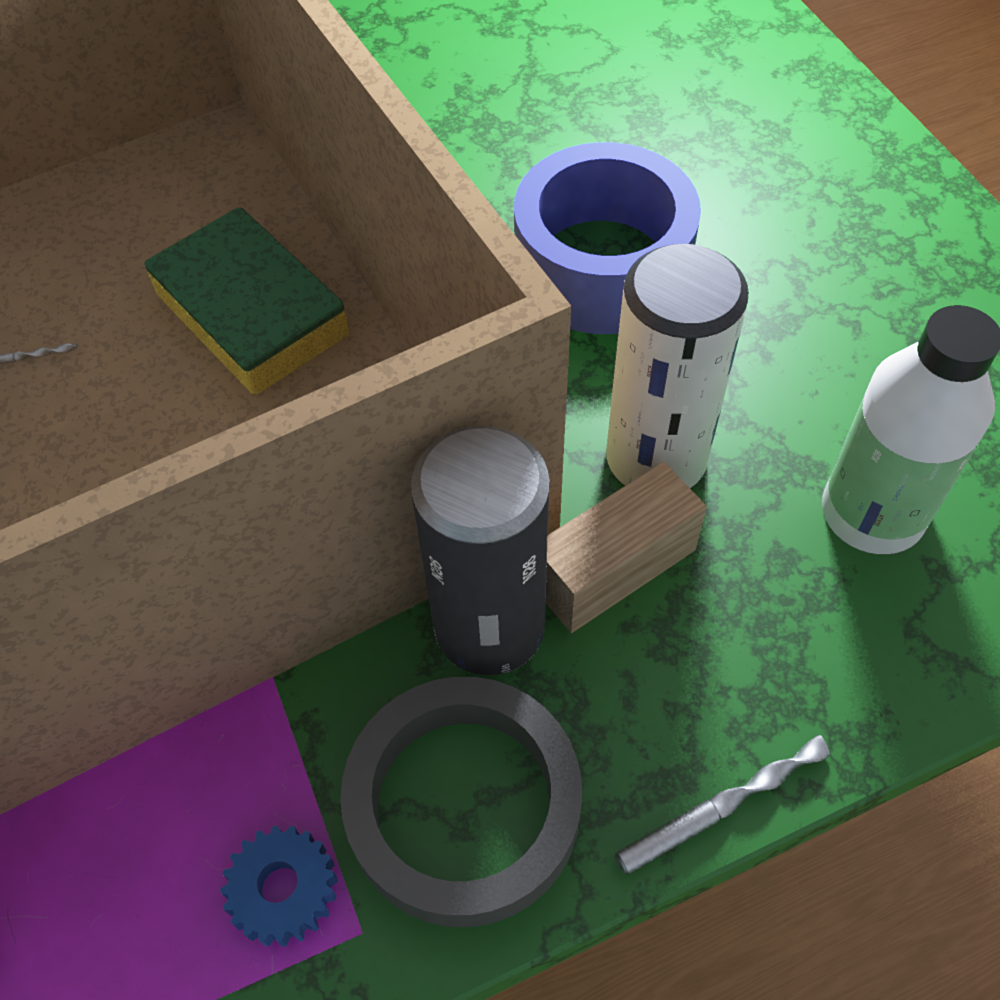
the bottle at (x=914, y=433) distance from viewpoint: 47.5 cm.
the sponge at (x=248, y=299) depth value: 61.2 cm.
the spot at pixel (x=873, y=302) distance from lens: 64.2 cm.
depth at the spot at pixel (x=601, y=257): 59.9 cm.
closer: the spot at pixel (x=475, y=916) or the spot at pixel (x=198, y=130): The spot at pixel (x=475, y=916).
